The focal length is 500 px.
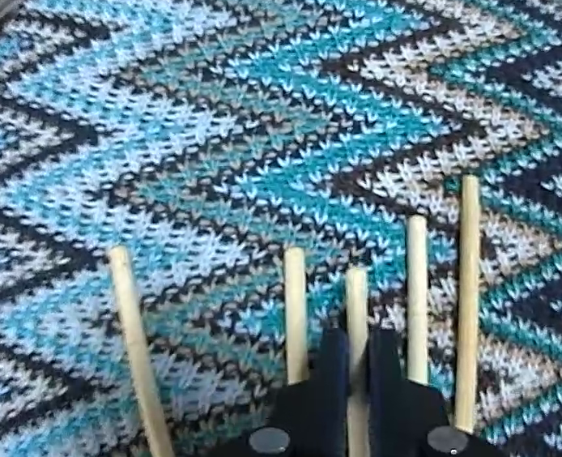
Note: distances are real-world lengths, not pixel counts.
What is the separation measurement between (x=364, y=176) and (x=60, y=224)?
0.093 m

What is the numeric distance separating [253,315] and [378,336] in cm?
3.6

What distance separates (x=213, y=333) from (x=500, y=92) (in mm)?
120

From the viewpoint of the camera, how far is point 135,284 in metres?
0.137

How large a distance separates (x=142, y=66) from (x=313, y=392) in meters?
0.115

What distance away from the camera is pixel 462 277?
0.136 metres

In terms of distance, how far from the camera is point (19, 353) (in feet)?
0.431

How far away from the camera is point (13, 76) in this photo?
0.501 feet

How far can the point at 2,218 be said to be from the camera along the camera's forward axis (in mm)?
141

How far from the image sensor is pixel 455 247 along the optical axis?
0.462 ft

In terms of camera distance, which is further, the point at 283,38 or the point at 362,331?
the point at 283,38

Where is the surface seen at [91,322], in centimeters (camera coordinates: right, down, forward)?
(-5.5, 2.7, 13.4)

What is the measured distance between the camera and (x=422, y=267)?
137mm

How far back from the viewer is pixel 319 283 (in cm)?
13.8

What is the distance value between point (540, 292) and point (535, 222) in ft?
0.075

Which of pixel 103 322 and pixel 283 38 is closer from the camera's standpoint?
pixel 103 322

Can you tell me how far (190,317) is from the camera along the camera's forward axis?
0.136 metres

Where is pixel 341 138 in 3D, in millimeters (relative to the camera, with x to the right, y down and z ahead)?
(18, -27, 148)

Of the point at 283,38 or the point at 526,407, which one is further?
the point at 283,38

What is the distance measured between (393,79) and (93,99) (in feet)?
0.320

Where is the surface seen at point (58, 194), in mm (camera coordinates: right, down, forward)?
(-69, -10, 142)
